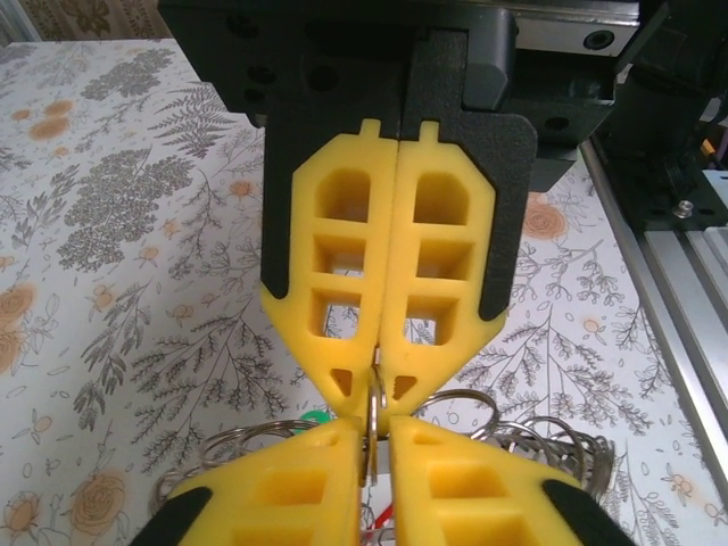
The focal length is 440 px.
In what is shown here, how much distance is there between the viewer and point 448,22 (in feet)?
0.277

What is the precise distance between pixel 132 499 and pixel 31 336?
0.147 meters

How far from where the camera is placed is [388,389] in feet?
0.308

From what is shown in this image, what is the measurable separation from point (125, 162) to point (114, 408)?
25.7 cm

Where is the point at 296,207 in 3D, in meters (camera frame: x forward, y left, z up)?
(0.090, 0.015, 0.013)

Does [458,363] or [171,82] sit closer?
[458,363]

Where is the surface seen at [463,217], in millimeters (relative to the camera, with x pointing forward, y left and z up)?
(90, -20, 11)

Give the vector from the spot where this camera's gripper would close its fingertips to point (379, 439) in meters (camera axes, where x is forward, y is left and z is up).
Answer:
(0.001, -0.001, -0.001)

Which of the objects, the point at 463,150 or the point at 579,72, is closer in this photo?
the point at 463,150

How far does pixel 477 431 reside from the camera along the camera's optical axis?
0.239 m

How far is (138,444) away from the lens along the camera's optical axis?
247 millimetres

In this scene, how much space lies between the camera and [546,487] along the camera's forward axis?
6.2 cm

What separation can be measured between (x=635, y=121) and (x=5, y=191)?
0.548 m

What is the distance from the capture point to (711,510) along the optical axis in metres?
0.213

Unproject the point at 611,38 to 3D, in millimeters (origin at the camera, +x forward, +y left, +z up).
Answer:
(95, -53, 51)

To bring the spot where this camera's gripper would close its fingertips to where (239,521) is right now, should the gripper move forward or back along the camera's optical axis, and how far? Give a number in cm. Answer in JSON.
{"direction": "back", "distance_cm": 3.6}

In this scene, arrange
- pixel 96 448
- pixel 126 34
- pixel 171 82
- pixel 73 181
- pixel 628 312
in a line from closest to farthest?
pixel 96 448, pixel 628 312, pixel 73 181, pixel 171 82, pixel 126 34

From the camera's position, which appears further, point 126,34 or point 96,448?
point 126,34

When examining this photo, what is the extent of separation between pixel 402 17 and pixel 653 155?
0.361m

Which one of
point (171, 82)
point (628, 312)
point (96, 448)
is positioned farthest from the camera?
point (171, 82)

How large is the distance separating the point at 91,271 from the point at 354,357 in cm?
31.6

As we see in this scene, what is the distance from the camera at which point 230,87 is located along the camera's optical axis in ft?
0.356

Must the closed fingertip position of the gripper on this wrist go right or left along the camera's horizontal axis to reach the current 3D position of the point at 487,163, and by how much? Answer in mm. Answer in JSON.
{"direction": "right", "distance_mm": 21}

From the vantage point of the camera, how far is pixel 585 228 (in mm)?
335

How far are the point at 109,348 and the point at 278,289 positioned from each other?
0.251 metres

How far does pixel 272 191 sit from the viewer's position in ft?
0.297

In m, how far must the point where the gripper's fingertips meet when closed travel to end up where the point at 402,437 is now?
0.016
